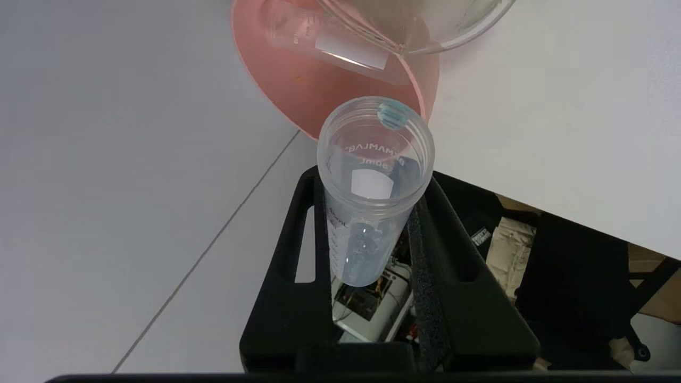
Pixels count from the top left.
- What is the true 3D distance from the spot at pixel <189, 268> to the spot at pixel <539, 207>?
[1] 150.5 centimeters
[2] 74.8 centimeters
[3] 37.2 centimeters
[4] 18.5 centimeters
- [3] 37.2 centimeters
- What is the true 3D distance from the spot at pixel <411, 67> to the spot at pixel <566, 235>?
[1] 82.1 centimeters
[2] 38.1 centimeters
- [1] 82.1 centimeters
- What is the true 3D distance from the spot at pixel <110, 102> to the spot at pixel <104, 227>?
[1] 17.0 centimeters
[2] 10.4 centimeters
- [2] 10.4 centimeters
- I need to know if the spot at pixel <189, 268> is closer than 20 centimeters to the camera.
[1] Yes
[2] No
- [2] No
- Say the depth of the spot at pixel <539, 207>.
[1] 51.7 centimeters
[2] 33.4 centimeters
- [2] 33.4 centimeters
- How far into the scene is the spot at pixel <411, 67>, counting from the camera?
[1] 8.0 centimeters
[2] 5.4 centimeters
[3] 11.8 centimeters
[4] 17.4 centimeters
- [4] 17.4 centimeters
